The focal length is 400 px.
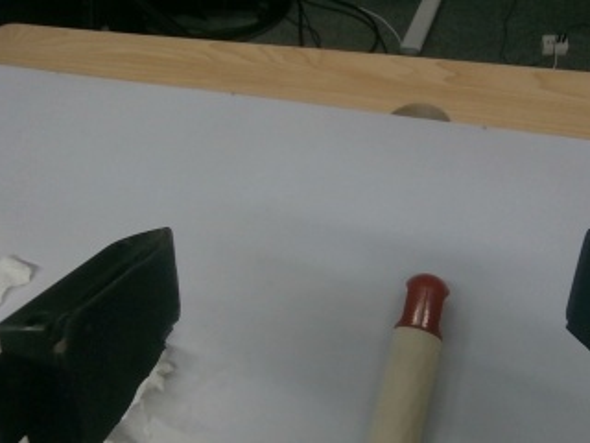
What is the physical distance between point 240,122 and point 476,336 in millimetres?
227

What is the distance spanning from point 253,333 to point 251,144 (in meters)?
0.14

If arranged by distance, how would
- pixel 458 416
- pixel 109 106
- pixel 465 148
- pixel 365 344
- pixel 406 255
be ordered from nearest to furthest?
pixel 458 416
pixel 365 344
pixel 406 255
pixel 465 148
pixel 109 106

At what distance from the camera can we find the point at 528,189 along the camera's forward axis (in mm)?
232

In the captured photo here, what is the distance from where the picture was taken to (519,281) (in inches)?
7.99

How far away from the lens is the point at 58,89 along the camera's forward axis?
39.4 cm

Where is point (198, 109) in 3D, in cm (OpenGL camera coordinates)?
(-7.8, 9.1, -33.7)

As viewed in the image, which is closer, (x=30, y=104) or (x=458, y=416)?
(x=458, y=416)

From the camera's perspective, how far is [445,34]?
1349 millimetres

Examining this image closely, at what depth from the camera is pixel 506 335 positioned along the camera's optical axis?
0.623 ft

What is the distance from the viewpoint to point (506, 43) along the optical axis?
49.91 inches

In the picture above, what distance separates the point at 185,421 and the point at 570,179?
0.839 ft

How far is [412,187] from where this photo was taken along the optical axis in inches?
9.88

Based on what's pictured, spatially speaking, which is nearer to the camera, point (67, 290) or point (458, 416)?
point (67, 290)

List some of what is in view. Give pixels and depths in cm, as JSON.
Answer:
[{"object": "brush handle", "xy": [410, 379], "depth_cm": 17.4}]

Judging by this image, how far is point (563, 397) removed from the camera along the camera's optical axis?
17.0 cm

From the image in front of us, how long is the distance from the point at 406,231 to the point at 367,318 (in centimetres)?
5.8

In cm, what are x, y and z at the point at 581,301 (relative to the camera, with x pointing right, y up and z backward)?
(6.1, -1.7, -8.0)
